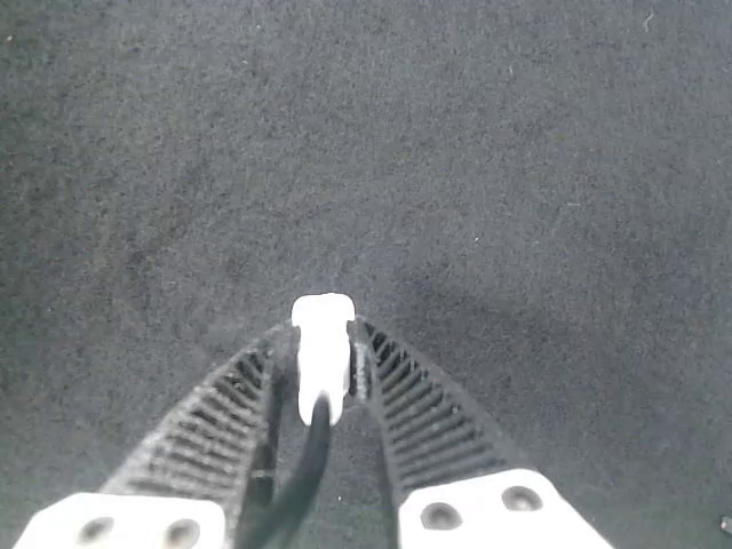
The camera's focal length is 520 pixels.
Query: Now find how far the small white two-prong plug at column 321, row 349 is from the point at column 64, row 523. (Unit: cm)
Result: 6.0 centimeters
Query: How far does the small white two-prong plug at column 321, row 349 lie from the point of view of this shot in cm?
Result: 11.9 centimeters
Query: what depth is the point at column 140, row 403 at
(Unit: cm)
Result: 17.4 centimeters
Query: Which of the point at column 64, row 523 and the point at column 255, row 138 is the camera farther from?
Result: the point at column 255, row 138
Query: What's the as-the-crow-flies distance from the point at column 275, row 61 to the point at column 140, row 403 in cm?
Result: 12.7 centimeters
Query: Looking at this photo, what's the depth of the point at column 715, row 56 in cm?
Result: 19.7 centimeters
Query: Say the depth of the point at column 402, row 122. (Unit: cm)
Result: 18.7 centimeters
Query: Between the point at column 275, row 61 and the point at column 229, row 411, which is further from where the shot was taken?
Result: the point at column 275, row 61
